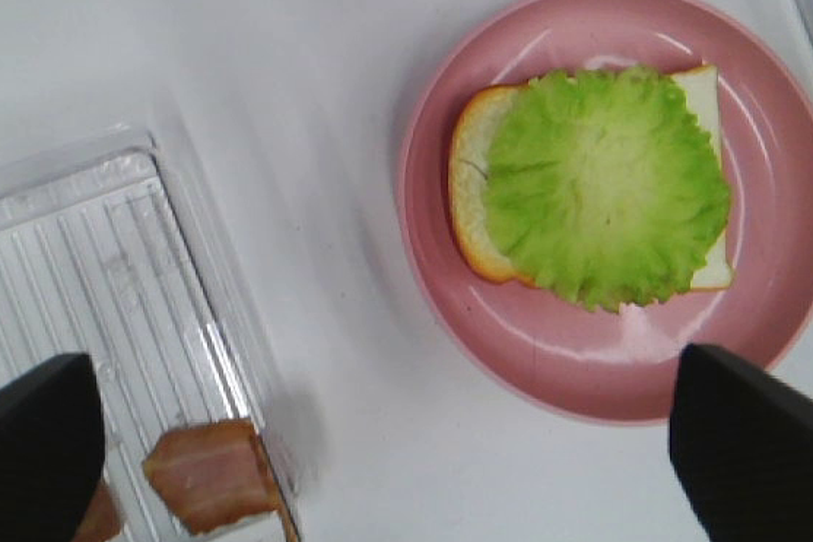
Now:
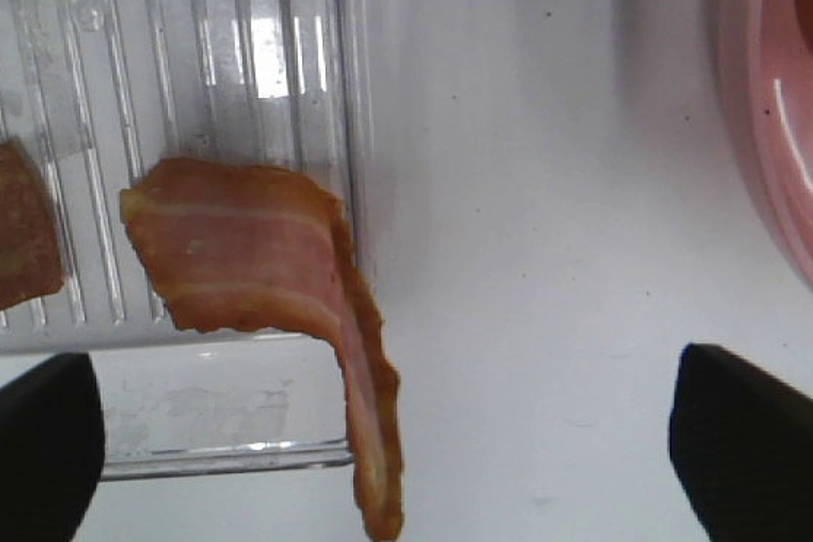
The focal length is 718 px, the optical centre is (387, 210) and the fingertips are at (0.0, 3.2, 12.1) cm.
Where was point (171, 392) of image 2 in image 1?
out of view
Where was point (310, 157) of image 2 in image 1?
[239, 408]
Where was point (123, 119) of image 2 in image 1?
[135, 422]
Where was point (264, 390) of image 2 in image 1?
out of view
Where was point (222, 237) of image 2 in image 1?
[203, 471]
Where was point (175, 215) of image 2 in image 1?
[175, 466]
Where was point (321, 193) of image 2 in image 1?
[248, 426]
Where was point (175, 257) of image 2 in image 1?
[181, 491]
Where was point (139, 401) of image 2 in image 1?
out of view
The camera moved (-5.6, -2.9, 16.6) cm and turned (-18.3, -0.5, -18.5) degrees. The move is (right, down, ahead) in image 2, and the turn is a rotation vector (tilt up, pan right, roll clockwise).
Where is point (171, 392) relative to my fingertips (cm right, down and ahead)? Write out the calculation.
Same point in image 1: out of view, so can't triangulate
Depth by eye ≈ 18.7 cm
Right of the camera = (x − centre x) × depth ÷ focal length = (171 − 387) × 18.7 ÷ 718 = -5.6 cm
Down from the camera = (y − centre y) × depth ÷ focal length = (392 − 210) × 18.7 ÷ 718 = 4.7 cm
From the fingertips = (right, down, depth) − fingertips = (-5.6, 4.7, 18.7) − (0.0, 3.2, 12.1) = (-5.6, 1.5, 6.6) cm
If I closed now, would that point be between the fingertips? no
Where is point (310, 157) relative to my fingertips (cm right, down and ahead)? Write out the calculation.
Same point in image 1: (239, 408)
Lens distortion: small
Corrected for the turn = (239, 408) rotated by (18.3, 0.5, 18.5) degrees = (232, 123)
Shift in x = 232 − 310 = -78 px
Pixels from centre = 232 − 387 = -155 px
Depth = (focal length × move right − pixels from centre × move ahead) ÷ shift = (718 × (-5.6) − (-155) × 16.6) ÷ (-78) = (-4020.8 − (-2573)) ÷ (-78) = -1447.8 ÷ (-78) = 18.6 cm
Right of the camera = (x − centre x) × depth ÷ focal length = (310 − 387) × 18.6 ÷ 718 = -2.0 cm
Down from the camera = (y − centre y) × depth ÷ focal length = (157 − 210) × 18.6 ÷ 718 = -1.4 cm
From the fingertips = (right, down, depth) − fingertips = (-2.0, -1.4, 18.6) − (0.0, 3.2, 12.1) = (-2.0, -4.6, 6.5) cm
If I closed now, would that point be between the fingertips? no
